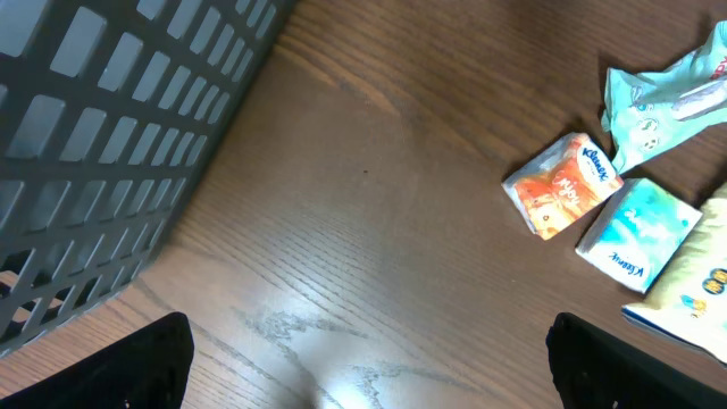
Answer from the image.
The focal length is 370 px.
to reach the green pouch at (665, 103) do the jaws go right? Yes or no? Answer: Yes.
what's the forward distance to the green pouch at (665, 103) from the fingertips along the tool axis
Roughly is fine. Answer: About 8 inches.
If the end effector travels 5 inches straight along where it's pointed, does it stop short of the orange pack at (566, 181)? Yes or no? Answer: Yes.
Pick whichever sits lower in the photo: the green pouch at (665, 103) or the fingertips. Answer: The fingertips.
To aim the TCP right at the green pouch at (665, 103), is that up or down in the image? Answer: Up.
